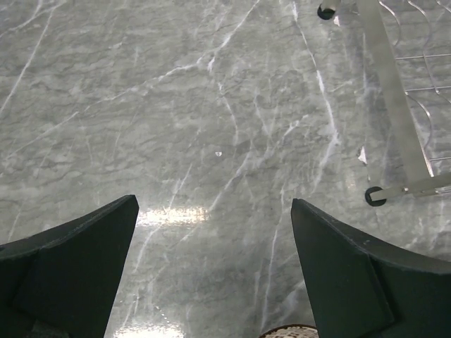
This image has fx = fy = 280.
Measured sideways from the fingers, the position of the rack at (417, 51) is 26.8cm right.
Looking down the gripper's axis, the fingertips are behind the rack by 28.9cm.
